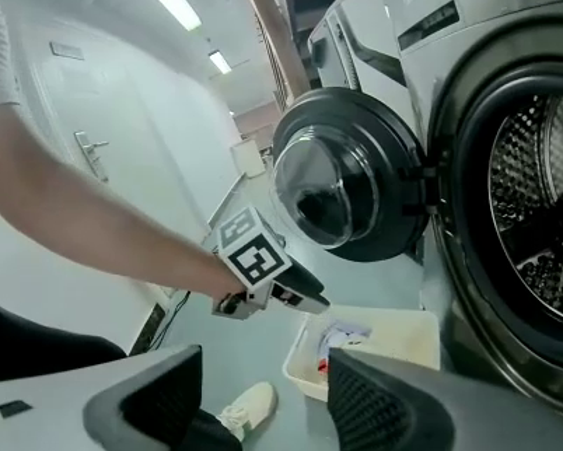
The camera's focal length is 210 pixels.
Is the white shoe near column 244, row 411 further away from the camera than the spot at pixel column 255, row 363? Yes or no?

No.

Range to the basket near column 401, row 339 (mm)? Roughly is fine.

492

How far does the clothes near column 343, row 339 lie from the point of view of this shot (mm)? Roughly is fine.

555

Check whether the spot at pixel column 336, row 214 lies at a greater depth than the spot at pixel column 168, row 213. Yes or no?

No.

the depth at the spot at pixel column 238, row 426 (mm)? Roughly is fine.

392

Along the viewing direction, how far away is the spot at pixel column 185, row 301 (mm)? Roughly is fine.

1037

The spot at pixel column 245, row 357 is how far from the camera (mm)? Roughly is fine.

647

How far away from the viewer does the spot at pixel column 121, row 144 sit (mm)? Roughly is fine.

1044

